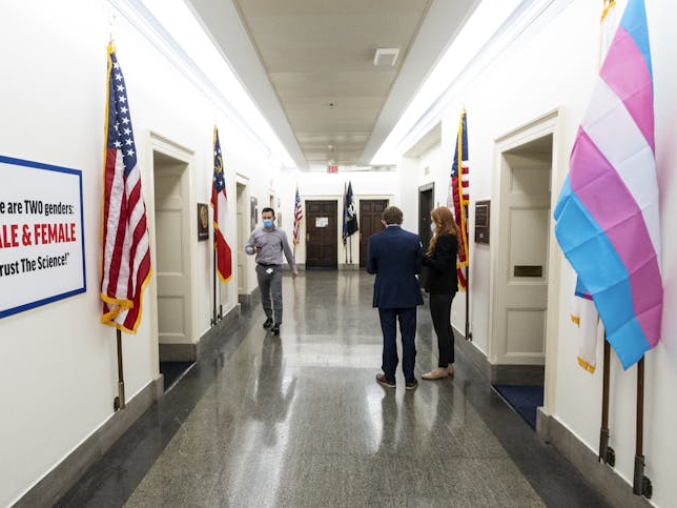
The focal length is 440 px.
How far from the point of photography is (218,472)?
2.58m

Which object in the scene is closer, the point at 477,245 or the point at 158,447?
the point at 158,447

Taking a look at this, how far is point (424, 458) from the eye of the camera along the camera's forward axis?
9.09ft

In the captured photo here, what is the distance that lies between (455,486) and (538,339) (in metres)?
2.05

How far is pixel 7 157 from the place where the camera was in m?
1.94

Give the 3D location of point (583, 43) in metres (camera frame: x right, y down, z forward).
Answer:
(1.42, -1.22, 2.55)

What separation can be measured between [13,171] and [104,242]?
0.78m

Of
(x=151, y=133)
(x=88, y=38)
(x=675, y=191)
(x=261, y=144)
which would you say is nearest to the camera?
(x=675, y=191)

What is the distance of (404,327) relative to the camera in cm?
388

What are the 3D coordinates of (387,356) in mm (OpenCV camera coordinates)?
(442, 925, 3973)

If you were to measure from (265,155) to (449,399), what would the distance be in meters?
7.27

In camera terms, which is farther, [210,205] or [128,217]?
[210,205]

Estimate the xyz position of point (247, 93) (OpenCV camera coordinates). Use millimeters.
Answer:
(-1114, -1967, 5325)

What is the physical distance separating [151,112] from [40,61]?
4.68 ft

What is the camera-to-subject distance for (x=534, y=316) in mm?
4039

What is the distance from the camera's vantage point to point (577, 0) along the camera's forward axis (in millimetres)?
2642

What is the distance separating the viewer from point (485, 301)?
432cm

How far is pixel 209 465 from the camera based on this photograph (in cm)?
266

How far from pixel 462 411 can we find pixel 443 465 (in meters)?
0.84

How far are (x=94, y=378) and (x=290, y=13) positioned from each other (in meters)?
2.89

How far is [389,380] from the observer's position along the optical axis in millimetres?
3989

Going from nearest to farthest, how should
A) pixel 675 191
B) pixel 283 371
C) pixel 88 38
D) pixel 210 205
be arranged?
pixel 675 191 < pixel 88 38 < pixel 283 371 < pixel 210 205

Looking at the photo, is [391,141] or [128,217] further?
[391,141]
